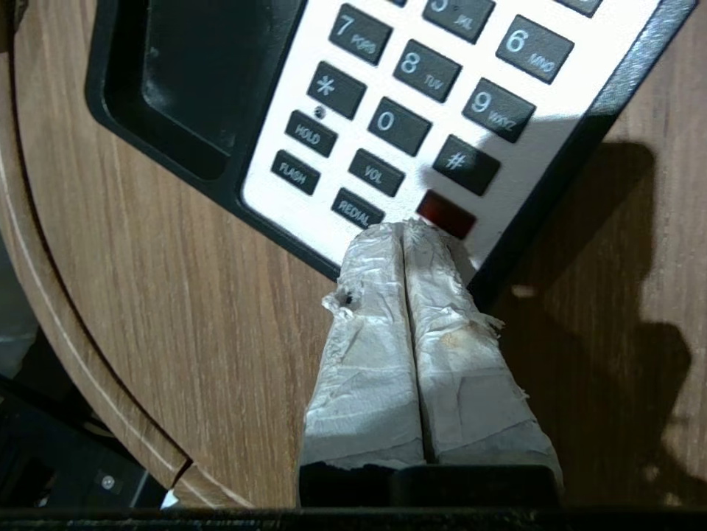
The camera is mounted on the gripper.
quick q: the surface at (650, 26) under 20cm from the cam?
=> Yep
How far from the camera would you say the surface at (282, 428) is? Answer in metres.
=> 0.199m
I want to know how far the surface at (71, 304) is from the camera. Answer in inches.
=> 9.1in
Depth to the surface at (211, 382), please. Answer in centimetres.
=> 20.9cm
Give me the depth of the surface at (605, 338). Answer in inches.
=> 5.9in
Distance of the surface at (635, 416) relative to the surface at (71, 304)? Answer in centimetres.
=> 24.4cm
